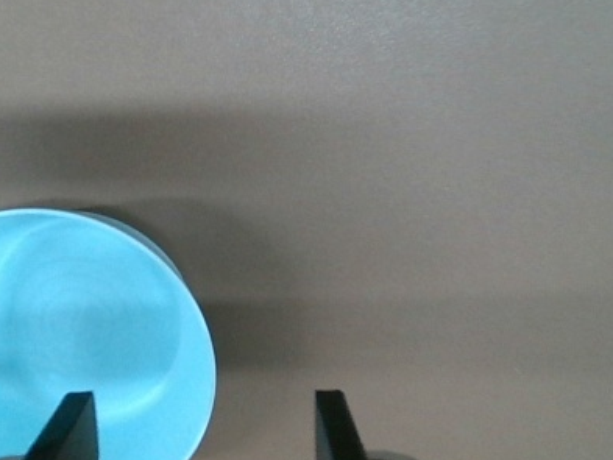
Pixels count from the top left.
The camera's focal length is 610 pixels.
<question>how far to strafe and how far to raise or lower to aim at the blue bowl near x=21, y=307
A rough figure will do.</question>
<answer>left: 84 mm and up: 6 mm</answer>
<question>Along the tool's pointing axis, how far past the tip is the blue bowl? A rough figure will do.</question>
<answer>95 mm</answer>
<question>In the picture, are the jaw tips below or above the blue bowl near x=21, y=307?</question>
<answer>below</answer>
